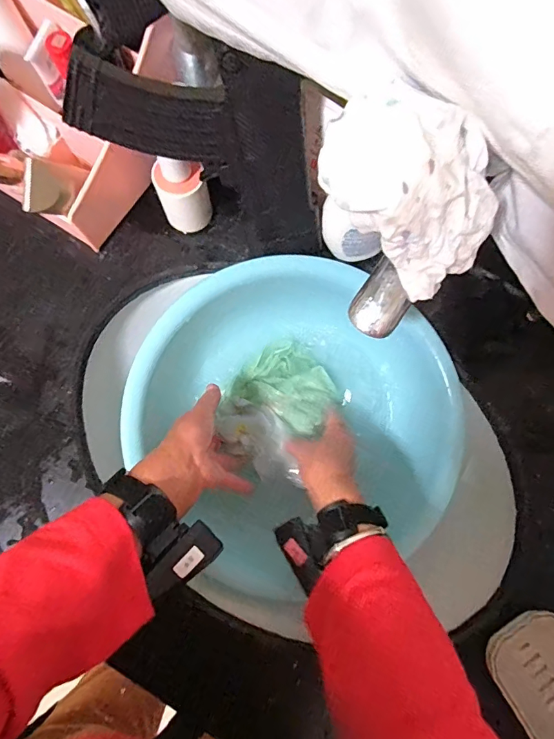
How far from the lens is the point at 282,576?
466 millimetres

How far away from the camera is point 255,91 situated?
32.3cm

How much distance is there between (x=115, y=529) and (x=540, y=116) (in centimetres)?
37.4

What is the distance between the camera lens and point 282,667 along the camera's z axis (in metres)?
0.396

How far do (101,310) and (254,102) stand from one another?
26.3 cm

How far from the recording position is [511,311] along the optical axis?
1.482 feet

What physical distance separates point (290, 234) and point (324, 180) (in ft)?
0.558

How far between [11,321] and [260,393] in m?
0.282

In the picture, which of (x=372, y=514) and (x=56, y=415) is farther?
(x=56, y=415)

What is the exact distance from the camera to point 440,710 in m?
0.239

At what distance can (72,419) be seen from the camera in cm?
45.3

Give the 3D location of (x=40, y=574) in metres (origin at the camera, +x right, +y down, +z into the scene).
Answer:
(-0.150, 0.130, 0.278)

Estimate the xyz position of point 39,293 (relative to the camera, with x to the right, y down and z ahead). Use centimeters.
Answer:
(-25.6, -8.2, 48.1)

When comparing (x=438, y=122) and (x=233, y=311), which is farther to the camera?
(x=233, y=311)

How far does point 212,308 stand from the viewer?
48.2 centimetres

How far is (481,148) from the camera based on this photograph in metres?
0.285

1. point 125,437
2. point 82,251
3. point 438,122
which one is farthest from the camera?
point 82,251

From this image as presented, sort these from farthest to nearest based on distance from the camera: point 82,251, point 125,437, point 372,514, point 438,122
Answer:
1. point 82,251
2. point 125,437
3. point 372,514
4. point 438,122

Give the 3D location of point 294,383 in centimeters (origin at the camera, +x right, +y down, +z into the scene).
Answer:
(2.2, 1.8, 54.6)

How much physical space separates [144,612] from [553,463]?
0.406 metres

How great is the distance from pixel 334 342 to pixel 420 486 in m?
0.203

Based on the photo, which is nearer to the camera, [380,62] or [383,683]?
[383,683]

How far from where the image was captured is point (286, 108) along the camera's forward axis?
0.336m
